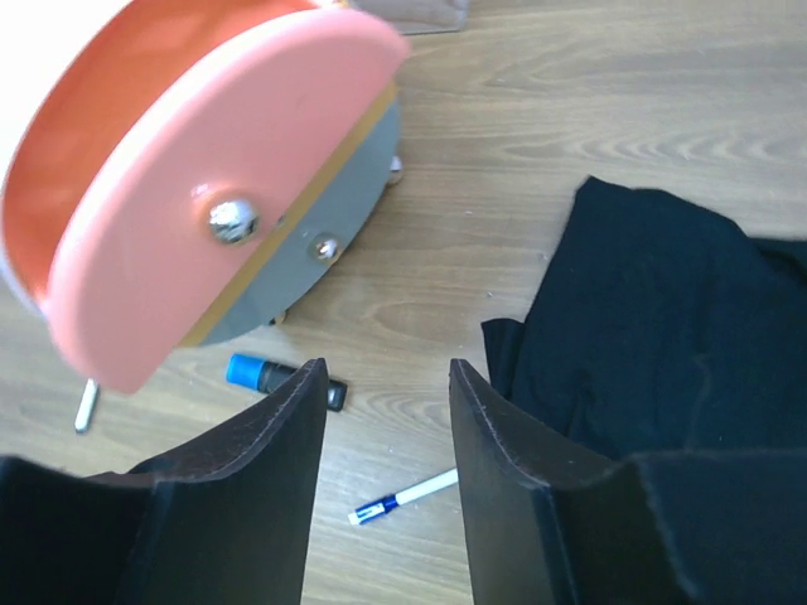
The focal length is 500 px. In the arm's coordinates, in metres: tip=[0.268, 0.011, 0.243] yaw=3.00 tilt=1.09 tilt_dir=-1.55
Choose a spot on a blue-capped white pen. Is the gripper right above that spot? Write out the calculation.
Blue-capped white pen: pixel (376, 509)
Where the gripper would land: (491, 389)
Gap right in the picture ≈ -0.087 m
Gap up in the picture ≈ -0.087 m
Picture right, in the arm's axes = (cos(yaw), sin(yaw)) = (cos(3.00), sin(3.00)) = (-0.990, 0.141)
Picture up, in the arm's axes = (-sin(yaw), cos(yaw)) = (-0.141, -0.990)
Move = gap right * picture right + gap up * picture up = -0.087 * (-0.990, 0.141) + (-0.087) * (-0.141, -0.990) = (0.098, 0.074) m
Goal = tip + move = (0.268, 0.011) + (0.098, 0.074) = (0.366, 0.085) m
Length of the move = sqrt(0.098^2 + 0.074^2) = 0.123 m
Lined up (within 0.02 m)? 0.123 >= 0.02, so no
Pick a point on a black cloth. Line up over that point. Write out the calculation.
Black cloth: pixel (660, 339)
Where the gripper would land: (491, 389)
Gap right in the picture ≈ 0.113 m
Gap up in the picture ≈ 0.029 m
Picture right, in the arm's axes = (cos(yaw), sin(yaw)) = (cos(3.00), sin(3.00)) = (-0.990, 0.141)
Picture up, in the arm's axes = (-sin(yaw), cos(yaw)) = (-0.141, -0.990)
Move = gap right * picture right + gap up * picture up = 0.113 * (-0.990, 0.141) + 0.029 * (-0.141, -0.990) = (-0.116, -0.013) m
Goal = tip + move = (0.268, 0.011) + (-0.116, -0.013) = (0.152, -0.002) m
Length of the move = sqrt((-0.116)^2 + (-0.013)^2) = 0.117 m
Lined up before the move (within 0.02 m)? 0.117 >= 0.02, so no
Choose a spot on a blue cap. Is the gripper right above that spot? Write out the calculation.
Blue cap: pixel (245, 368)
Where the gripper would land: (491, 389)
Gap right in the picture ≈ -0.200 m
Gap up in the picture ≈ 0.020 m
Picture right, in the arm's axes = (cos(yaw), sin(yaw)) = (cos(3.00), sin(3.00)) = (-0.990, 0.141)
Picture up, in the arm's axes = (-sin(yaw), cos(yaw)) = (-0.141, -0.990)
Move = gap right * picture right + gap up * picture up = -0.200 * (-0.990, 0.141) + 0.020 * (-0.141, -0.990) = (0.195, -0.048) m
Goal = tip + move = (0.268, 0.011) + (0.195, -0.048) = (0.463, -0.037) m
Length of the move = sqrt(0.195^2 + (-0.048)^2) = 0.201 m
Lined up (within 0.02 m)? 0.201 >= 0.02, so no
